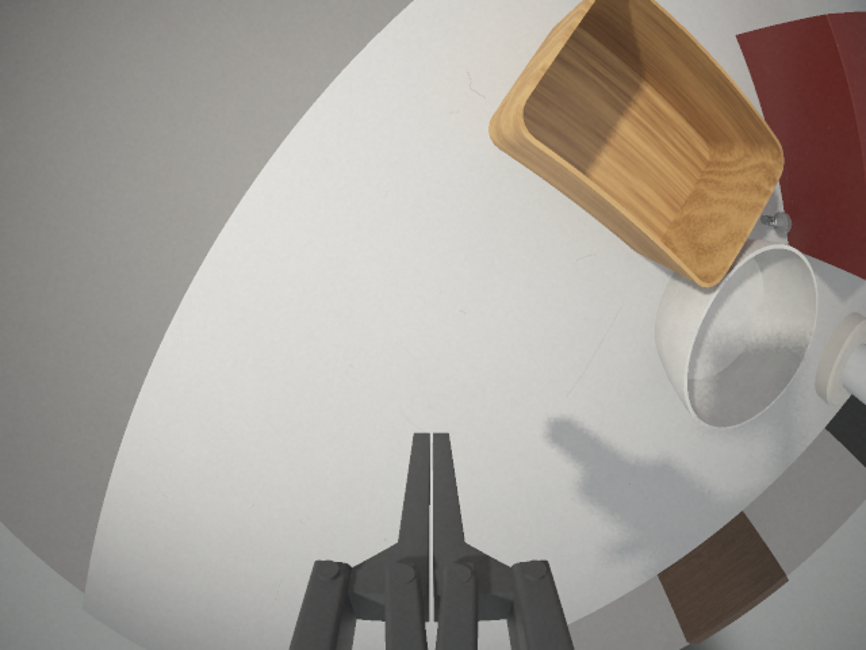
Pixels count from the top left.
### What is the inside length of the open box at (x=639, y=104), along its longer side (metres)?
0.109

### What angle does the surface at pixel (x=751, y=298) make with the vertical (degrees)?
90

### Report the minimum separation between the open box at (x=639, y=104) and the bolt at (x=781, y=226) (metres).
0.053

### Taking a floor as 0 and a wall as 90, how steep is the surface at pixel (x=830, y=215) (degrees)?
90

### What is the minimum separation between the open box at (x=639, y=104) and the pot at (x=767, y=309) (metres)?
0.012

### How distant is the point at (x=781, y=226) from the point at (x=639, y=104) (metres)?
0.127

